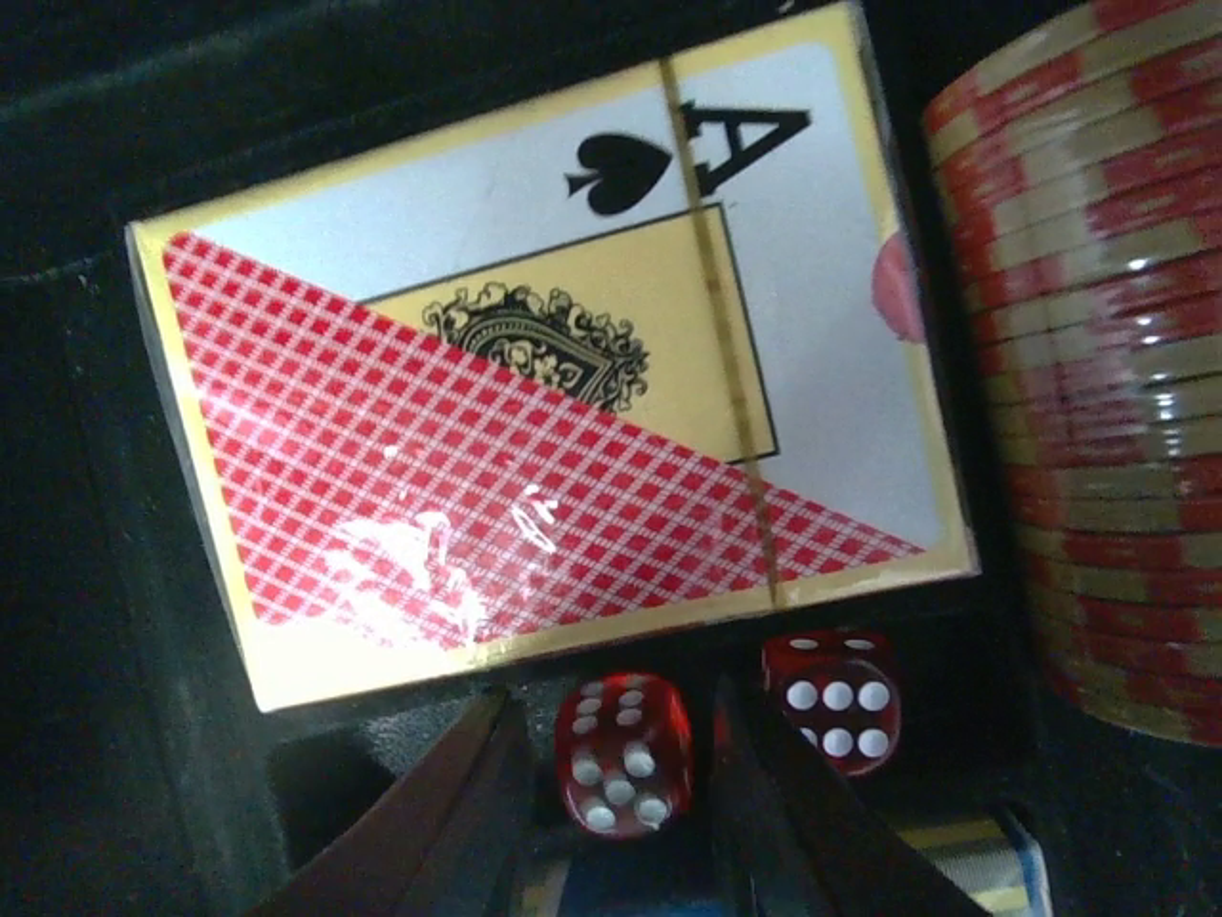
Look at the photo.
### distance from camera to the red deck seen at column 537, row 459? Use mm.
87 mm

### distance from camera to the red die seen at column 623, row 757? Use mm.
89 mm

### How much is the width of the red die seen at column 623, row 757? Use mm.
16 mm

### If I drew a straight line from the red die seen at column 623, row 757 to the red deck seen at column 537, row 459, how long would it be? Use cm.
3.7 cm

